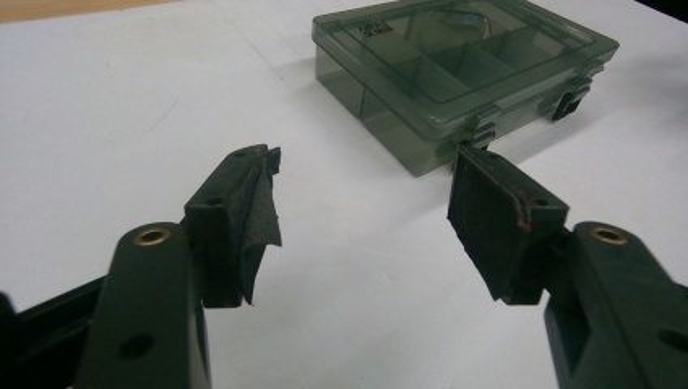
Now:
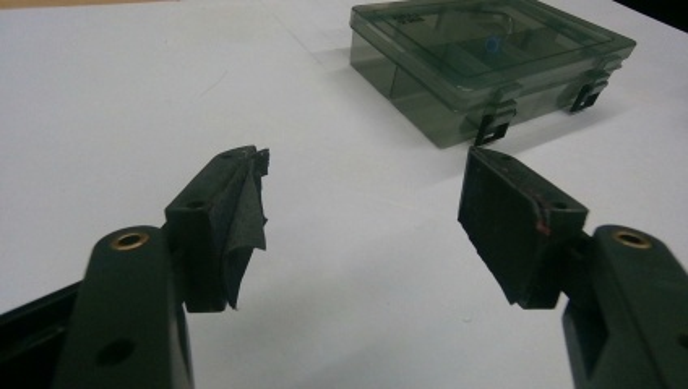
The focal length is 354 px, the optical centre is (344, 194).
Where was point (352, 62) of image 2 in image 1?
[318, 75]
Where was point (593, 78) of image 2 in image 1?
[575, 85]
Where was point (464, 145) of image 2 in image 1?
[442, 169]
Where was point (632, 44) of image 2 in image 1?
[614, 47]
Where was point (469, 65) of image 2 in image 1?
[443, 86]
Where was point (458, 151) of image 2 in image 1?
[435, 177]
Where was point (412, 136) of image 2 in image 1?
[386, 164]
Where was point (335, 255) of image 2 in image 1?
[303, 322]
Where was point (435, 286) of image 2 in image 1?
[413, 349]
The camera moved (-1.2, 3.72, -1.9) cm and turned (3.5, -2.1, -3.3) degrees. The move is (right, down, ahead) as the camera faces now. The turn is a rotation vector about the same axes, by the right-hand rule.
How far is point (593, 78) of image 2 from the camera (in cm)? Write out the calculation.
Match in image 1: (575, 85)
Lens distortion: small
Corrected for the turn = (575, 85) rotated by (-3.5, 2.1, 3.3) degrees = (595, 120)
Shift in y = 120 − 78 = 42 px
Pixels from centre = 120 − 194 = -74 px
Depth = (focal length × move down − pixels from centre × move ahead) ÷ shift = (354 × 3.72 − (-74) × (-1.9)) ÷ 42 = (1316.88 − 140.6) ÷ 42 = 1176.28 ÷ 42 = 28.0 cm
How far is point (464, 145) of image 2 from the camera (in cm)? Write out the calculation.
Match in image 1: (442, 169)
Lens distortion: small
Corrected for the turn = (442, 169) rotated by (-3.5, 2.1, 3.3) degrees = (457, 197)
Shift in y = 197 − 145 = 52 px
Pixels from centre = 197 − 194 = 3 px
Depth = (focal length × move down − pixels from centre × move ahead) ÷ shift = (354 × 3.72 − 3 × (-1.9)) ÷ 52 = (1316.88 − (-5.7)) ÷ 52 = 1322.58 ÷ 52 = 25.4 cm
